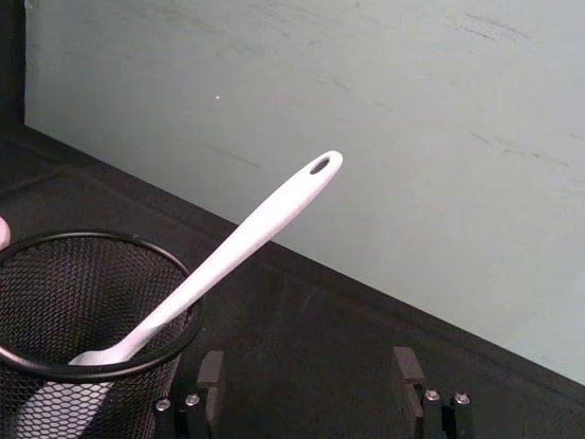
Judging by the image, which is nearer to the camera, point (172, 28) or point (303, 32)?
point (303, 32)

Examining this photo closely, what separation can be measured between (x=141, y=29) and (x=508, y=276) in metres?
0.760

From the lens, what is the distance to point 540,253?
674mm

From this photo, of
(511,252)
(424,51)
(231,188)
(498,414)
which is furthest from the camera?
(231,188)

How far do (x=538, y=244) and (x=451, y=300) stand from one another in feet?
0.563

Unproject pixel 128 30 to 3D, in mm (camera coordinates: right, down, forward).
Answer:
(-293, -339, 722)

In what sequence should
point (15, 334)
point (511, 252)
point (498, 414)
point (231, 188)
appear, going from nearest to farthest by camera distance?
1. point (15, 334)
2. point (498, 414)
3. point (511, 252)
4. point (231, 188)

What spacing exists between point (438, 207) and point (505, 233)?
11.0cm

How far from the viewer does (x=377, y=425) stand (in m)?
0.292

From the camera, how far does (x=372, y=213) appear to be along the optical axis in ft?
2.385

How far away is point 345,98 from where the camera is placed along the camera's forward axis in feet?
2.184

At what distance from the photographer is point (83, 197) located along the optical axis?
39.9 centimetres

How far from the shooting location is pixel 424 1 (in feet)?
1.918

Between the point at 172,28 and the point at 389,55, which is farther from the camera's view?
the point at 172,28

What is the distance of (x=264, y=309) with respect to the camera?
0.353 metres

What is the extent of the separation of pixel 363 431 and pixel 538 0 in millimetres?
578

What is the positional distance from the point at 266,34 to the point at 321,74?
11.1 cm

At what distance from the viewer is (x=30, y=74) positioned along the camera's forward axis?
0.812 m

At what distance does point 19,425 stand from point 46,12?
840 millimetres

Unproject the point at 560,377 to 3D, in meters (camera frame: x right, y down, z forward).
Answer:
(0.248, 0.146, 0.395)

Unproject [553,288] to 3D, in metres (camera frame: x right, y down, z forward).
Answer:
(0.425, 0.112, 0.690)

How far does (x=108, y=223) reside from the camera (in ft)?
1.243
